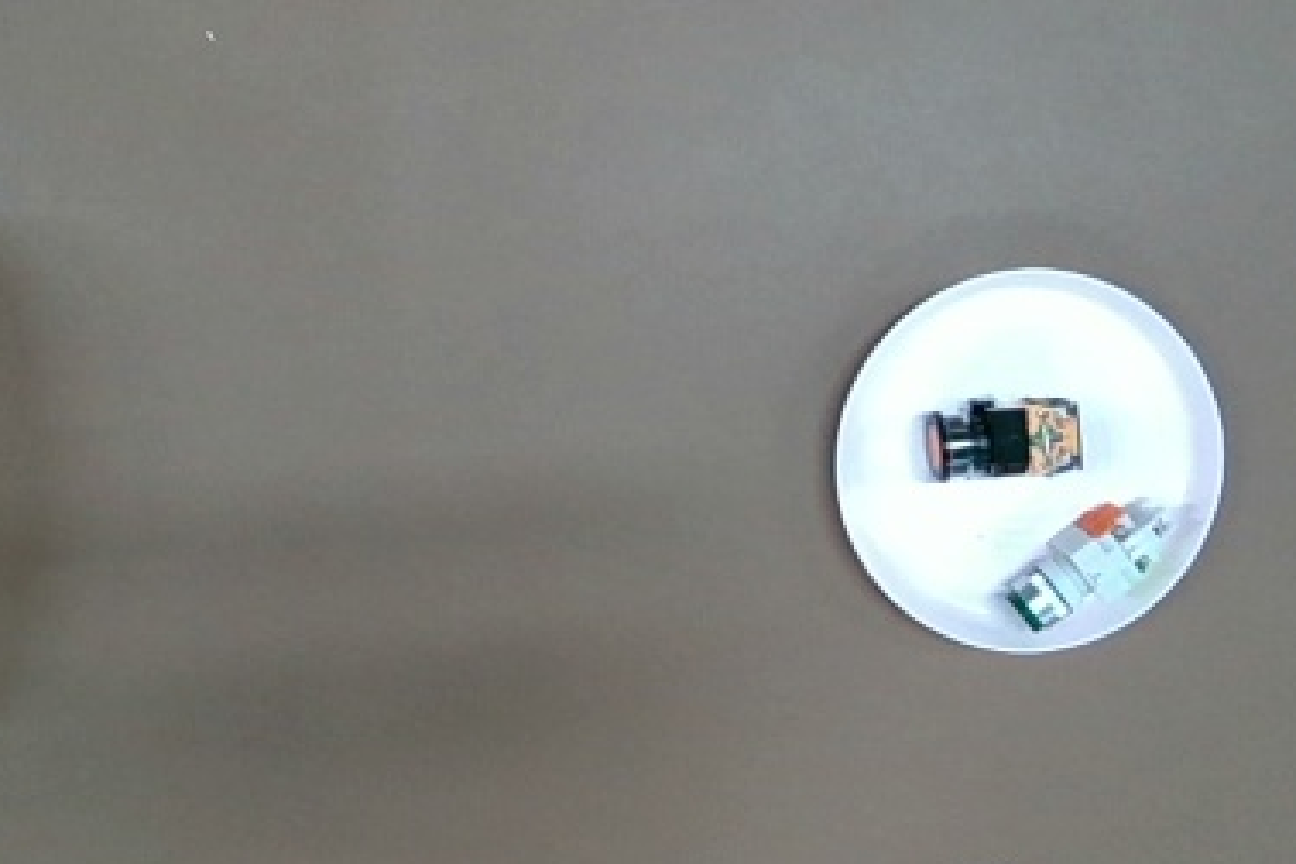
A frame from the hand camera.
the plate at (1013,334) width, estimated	0.184m
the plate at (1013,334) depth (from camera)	0.638m
